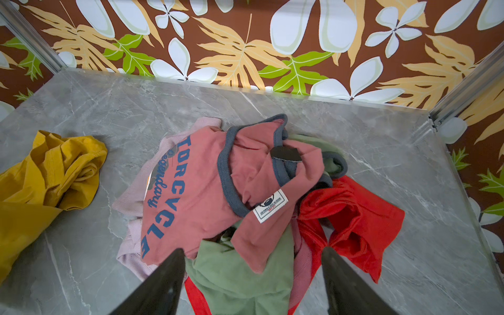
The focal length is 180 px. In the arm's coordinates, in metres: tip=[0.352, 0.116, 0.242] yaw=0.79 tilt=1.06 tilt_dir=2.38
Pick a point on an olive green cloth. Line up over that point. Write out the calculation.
Olive green cloth: pixel (242, 292)
Where the gripper would land: (254, 271)
Offset right in the picture ≈ -0.014 m
Offset up in the picture ≈ -0.018 m
Picture right, in the arm's axes = (cos(yaw), sin(yaw)) = (cos(0.79), sin(0.79)) = (0.704, 0.710)
Picture up, in the arm's axes = (-sin(yaw), cos(yaw)) = (-0.710, 0.704)
Move = offset right × picture right + offset up × picture up = -0.014 × (0.704, 0.710) + (-0.018) × (-0.710, 0.704) = (0.003, -0.023) m
Target = tip + move = (0.352, 0.116) + (0.003, -0.023) = (0.355, 0.093) m
Distance to move = √(0.003² + (-0.023)²) = 0.023 m
Lined up already (within 0.02 m)? 0.023 ≥ 0.02, so no
